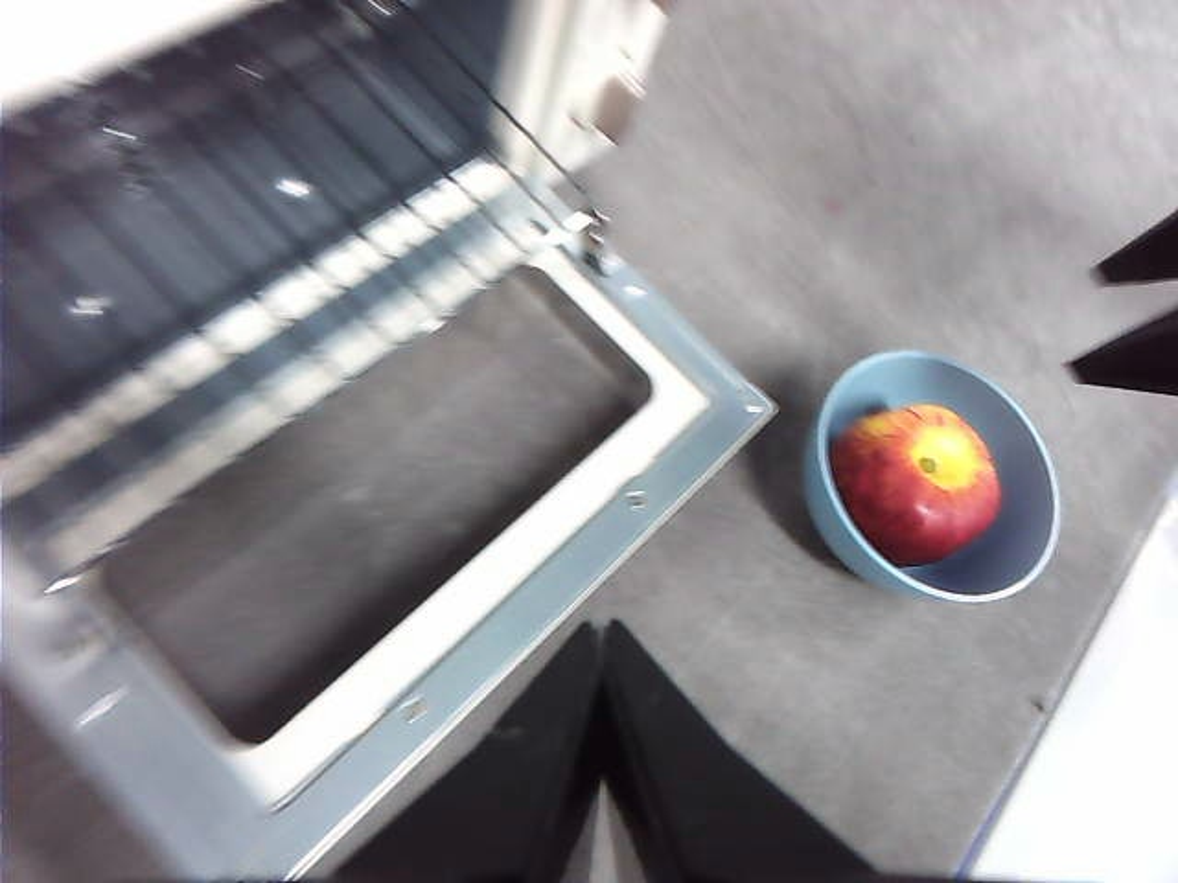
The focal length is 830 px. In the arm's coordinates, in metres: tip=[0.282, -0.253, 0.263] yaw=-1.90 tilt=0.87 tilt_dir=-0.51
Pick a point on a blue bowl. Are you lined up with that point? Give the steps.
Blue bowl: pixel (1024, 561)
Going straight down, the gripper lands at: (484, 800)
Offset right in the picture ≈ 0.234 m
Offset up in the picture ≈ 0.098 m
Picture right, in the arm's axes = (cos(yaw), sin(yaw)) = (cos(-1.90), sin(-1.90)) = (-0.323, -0.946)
Picture up, in the arm's axes = (-sin(yaw), cos(yaw)) = (0.946, -0.323)
Move = offset right × picture right + offset up × picture up = 0.234 × (-0.323, -0.946) + 0.098 × (0.946, -0.323) = (0.017, -0.253) m
New position = tip + move = (0.282, -0.253) + (0.017, -0.253) = (0.299, -0.506) m
Length of the move = √(0.017² + (-0.253)²) = 0.254 m
Lined up (within 0.02 m)? 0.254 ≥ 0.02, so no
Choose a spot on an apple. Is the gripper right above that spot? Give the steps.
Apple: pixel (917, 484)
Going straight down, the gripper lands at: (484, 800)
Offset right in the picture ≈ 0.176 m
Offset up in the picture ≈ 0.124 m
Picture right, in the arm's axes = (cos(yaw), sin(yaw)) = (cos(-1.90), sin(-1.90)) = (-0.323, -0.946)
Picture up, in the arm's axes = (-sin(yaw), cos(yaw)) = (0.946, -0.323)
Move = offset right × picture right + offset up × picture up = 0.176 × (-0.323, -0.946) + 0.124 × (0.946, -0.323) = (0.060, -0.207) m
New position = tip + move = (0.282, -0.253) + (0.060, -0.207) = (0.342, -0.460) m
Length of the move = √(0.060² + (-0.207)²) = 0.216 m
Lined up (within 0.02 m)? 0.216 ≥ 0.02, so no
